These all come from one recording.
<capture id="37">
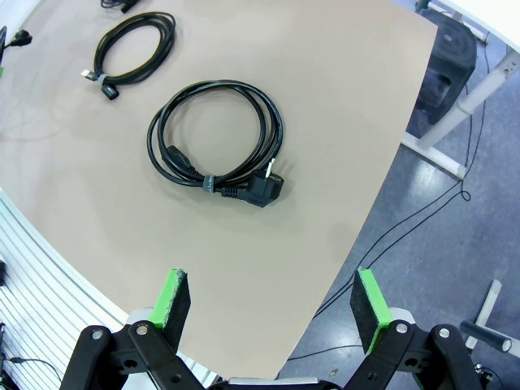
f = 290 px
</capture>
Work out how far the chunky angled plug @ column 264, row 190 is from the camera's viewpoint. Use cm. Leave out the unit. 31.7
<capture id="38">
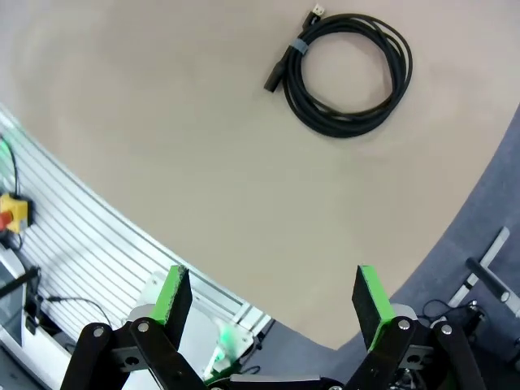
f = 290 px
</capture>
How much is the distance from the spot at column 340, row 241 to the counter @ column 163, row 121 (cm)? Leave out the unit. 25.3
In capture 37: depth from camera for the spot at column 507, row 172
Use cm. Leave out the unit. 111.1
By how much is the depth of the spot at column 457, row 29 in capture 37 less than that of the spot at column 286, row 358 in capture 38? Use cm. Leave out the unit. 67.3
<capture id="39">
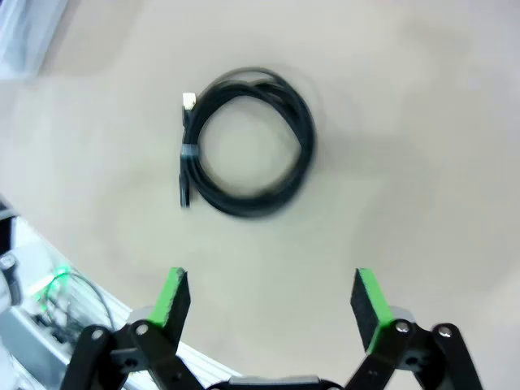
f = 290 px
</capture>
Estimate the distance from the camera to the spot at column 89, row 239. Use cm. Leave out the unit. 35.3
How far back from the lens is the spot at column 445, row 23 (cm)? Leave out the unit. 21.5
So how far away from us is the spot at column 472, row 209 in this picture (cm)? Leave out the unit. 25.0
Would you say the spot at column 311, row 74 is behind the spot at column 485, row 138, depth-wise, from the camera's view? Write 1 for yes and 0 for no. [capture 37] 0
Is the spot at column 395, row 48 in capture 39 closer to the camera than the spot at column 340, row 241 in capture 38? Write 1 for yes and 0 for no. 1
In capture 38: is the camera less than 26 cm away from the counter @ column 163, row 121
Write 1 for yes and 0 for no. 0
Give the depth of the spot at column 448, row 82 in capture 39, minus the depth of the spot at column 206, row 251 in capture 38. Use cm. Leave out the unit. -13.1
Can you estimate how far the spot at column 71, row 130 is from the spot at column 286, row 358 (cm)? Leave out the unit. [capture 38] 156.6
